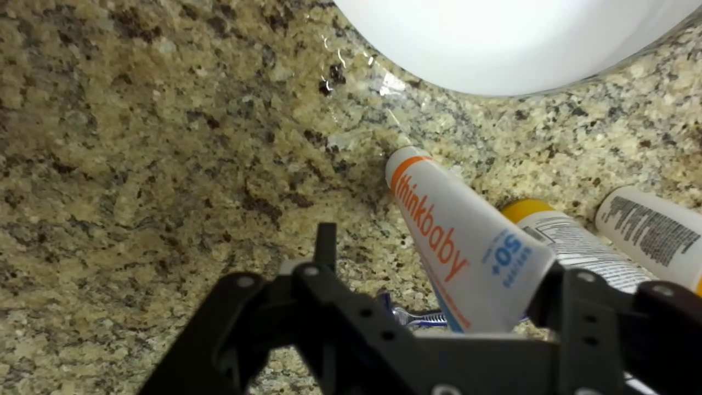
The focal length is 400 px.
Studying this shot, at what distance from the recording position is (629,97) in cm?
27.1

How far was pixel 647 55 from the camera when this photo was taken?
0.263 meters

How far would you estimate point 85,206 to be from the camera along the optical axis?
27.2cm

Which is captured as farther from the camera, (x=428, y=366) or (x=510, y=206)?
(x=510, y=206)

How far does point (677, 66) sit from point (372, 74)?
0.202 metres

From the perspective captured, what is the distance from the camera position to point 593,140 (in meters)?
0.281

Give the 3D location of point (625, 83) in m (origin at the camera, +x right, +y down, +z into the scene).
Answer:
(0.183, -0.077, 0.268)

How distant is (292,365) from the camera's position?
1.111 ft

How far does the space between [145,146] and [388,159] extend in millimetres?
159

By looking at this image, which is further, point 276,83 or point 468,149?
point 468,149

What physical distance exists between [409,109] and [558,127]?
10.5 centimetres

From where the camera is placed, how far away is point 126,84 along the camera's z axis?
245mm

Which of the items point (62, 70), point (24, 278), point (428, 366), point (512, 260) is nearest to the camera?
point (428, 366)

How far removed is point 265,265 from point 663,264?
258mm

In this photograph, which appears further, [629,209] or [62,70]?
[629,209]

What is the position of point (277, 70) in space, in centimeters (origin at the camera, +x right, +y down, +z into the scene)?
(-4.5, -8.0, 24.8)

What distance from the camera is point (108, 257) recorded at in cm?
28.7

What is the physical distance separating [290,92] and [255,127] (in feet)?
0.106

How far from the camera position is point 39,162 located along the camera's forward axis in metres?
0.259

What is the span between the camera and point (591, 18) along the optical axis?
253 mm

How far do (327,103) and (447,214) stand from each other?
118mm

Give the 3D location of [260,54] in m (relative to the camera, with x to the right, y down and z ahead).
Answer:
(-0.055, -0.088, 0.244)

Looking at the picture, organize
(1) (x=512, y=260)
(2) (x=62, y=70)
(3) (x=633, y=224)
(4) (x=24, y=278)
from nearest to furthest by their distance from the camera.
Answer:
(1) (x=512, y=260) < (2) (x=62, y=70) < (3) (x=633, y=224) < (4) (x=24, y=278)
